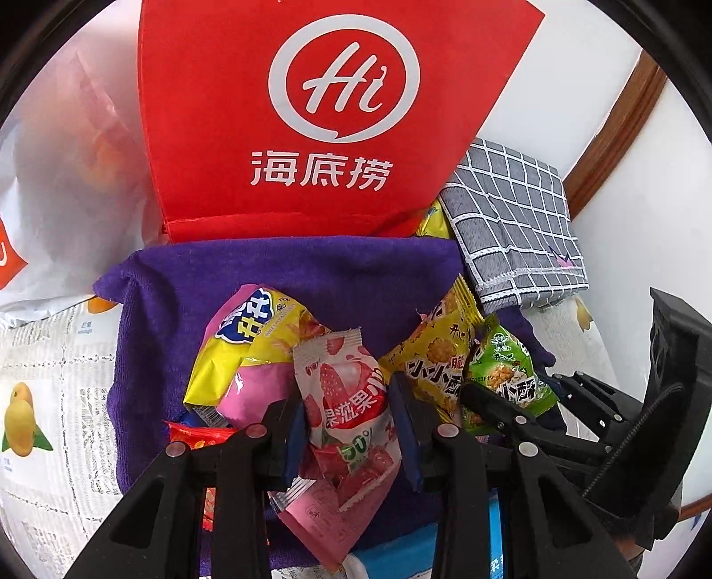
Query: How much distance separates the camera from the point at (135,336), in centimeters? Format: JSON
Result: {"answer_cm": 13}
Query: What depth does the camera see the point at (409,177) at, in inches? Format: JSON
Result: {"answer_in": 7}
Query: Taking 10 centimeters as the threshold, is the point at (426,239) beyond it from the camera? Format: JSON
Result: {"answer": true}
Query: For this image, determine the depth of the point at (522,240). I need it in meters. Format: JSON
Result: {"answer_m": 0.27}
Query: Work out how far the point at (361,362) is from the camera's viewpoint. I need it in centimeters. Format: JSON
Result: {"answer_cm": 12}
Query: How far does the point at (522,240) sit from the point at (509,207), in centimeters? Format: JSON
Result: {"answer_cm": 6}
